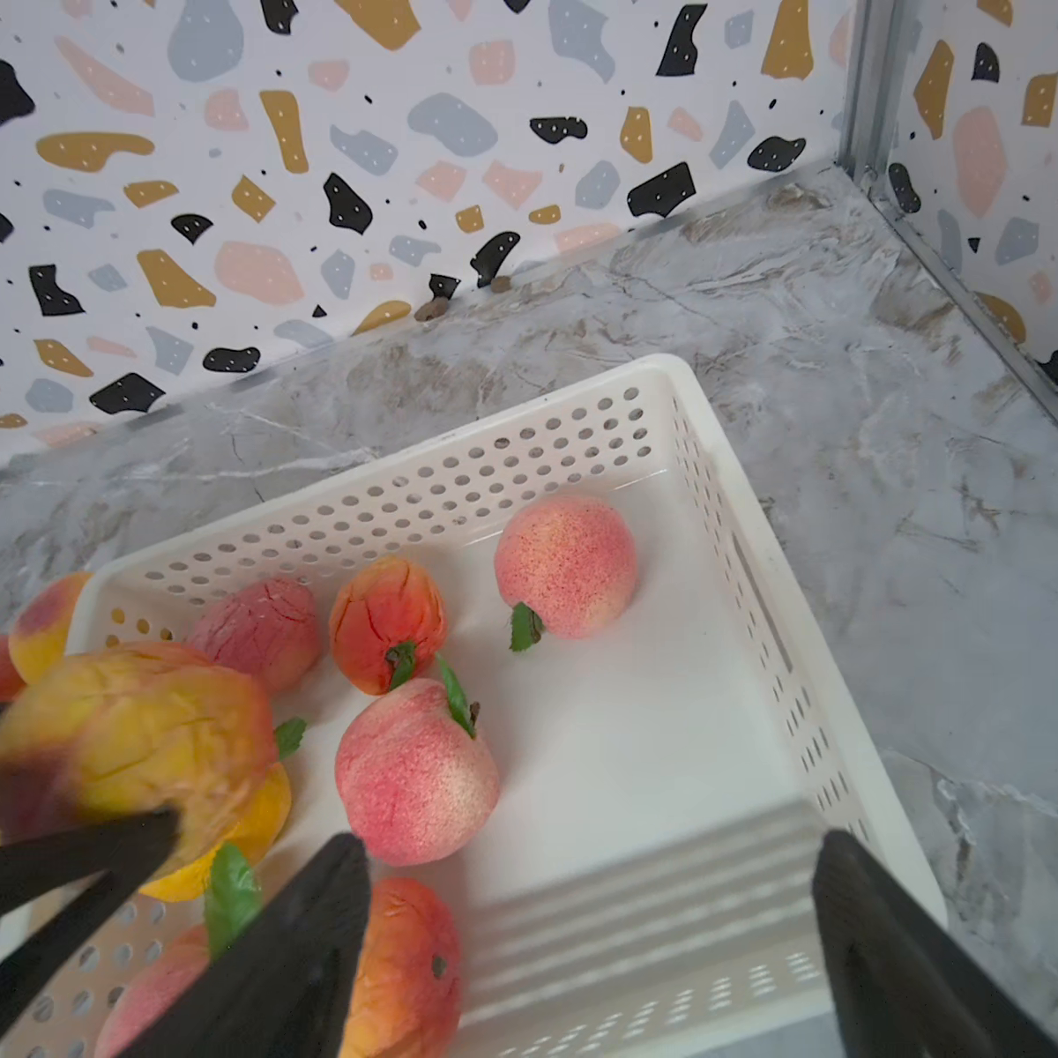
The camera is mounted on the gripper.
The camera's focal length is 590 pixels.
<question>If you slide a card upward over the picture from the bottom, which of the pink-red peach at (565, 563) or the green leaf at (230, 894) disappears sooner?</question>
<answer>the green leaf</answer>
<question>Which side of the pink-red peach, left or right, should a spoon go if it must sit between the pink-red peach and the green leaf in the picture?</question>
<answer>left</answer>
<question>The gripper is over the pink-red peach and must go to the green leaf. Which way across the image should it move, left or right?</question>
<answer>left</answer>
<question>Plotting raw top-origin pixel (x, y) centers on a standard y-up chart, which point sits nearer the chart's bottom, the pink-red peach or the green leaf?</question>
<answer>the pink-red peach</answer>
